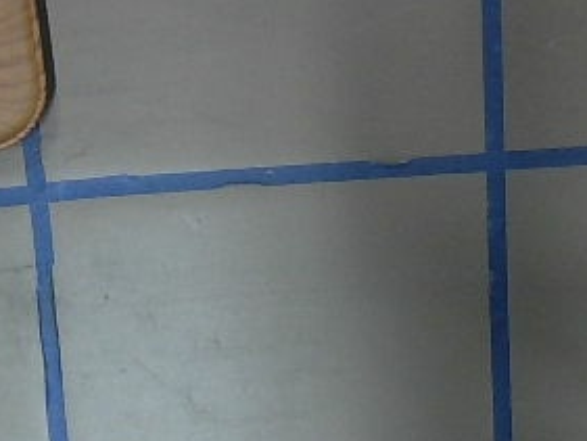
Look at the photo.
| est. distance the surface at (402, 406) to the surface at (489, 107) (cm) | 16 |
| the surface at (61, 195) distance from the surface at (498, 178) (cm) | 23 |
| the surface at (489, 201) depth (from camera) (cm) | 52 |
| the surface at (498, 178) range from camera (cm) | 52 |
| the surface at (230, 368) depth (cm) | 51 |
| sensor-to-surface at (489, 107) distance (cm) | 51 |
